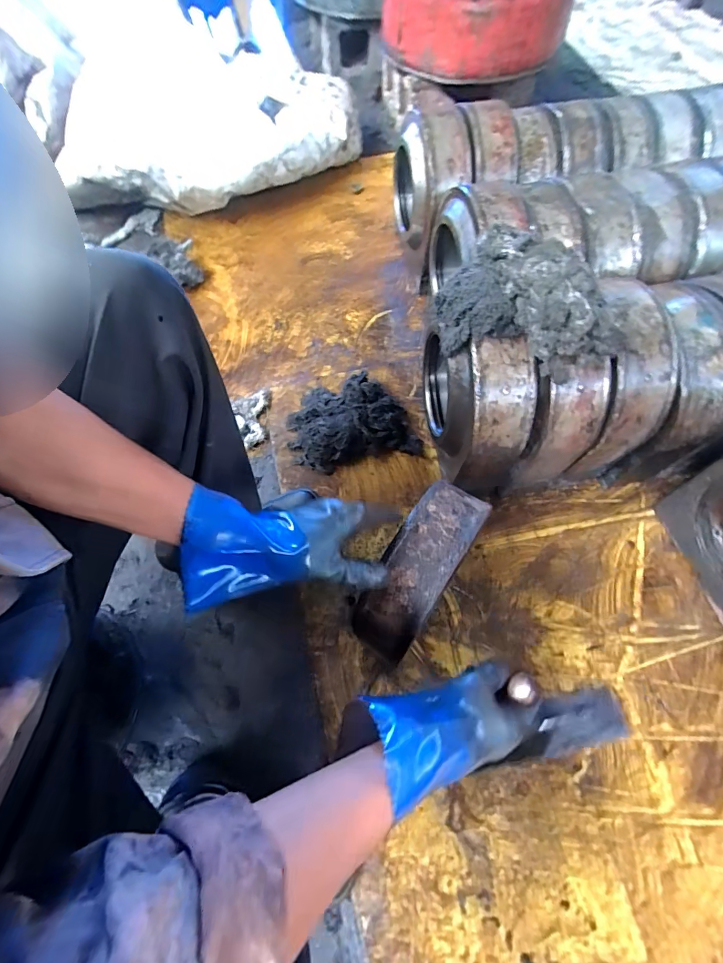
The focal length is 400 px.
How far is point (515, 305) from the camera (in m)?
0.476
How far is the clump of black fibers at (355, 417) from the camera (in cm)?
83.7
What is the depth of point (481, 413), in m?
0.590
